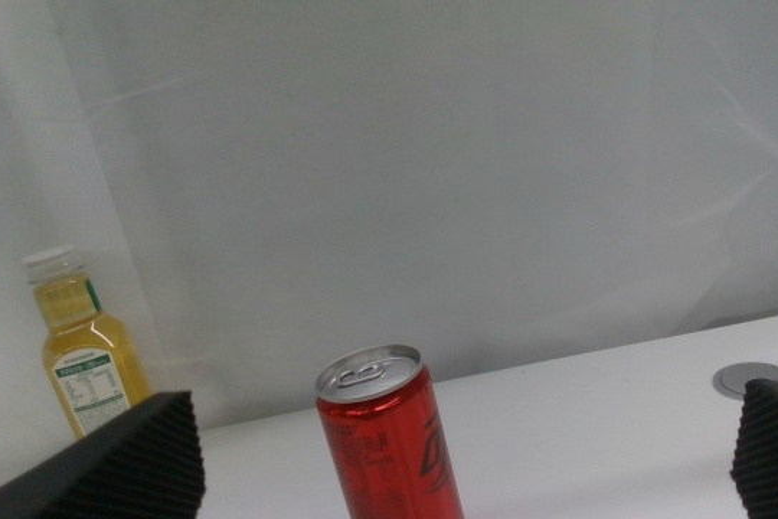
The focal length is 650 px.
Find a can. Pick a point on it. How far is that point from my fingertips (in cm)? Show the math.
Where the fingertips would meet: at (479, 438), depth: about 11.9 cm
Can: at (388, 434), depth: about 29.5 cm
Forward = object depth - fingertip depth = 29.5 - 11.9 = 17.6 cm
Right of the fingertips: about -3.0 cm
Down from the fingertips: about 4.6 cm
Distance = sqrt(forward^2 + right^2 + down^2) = sqrt(17.6^2 + (-3.0)^2 + 4.6^2) = 18.4 cm
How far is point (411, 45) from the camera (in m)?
0.547
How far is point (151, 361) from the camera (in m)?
0.617
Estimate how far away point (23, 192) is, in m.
0.565
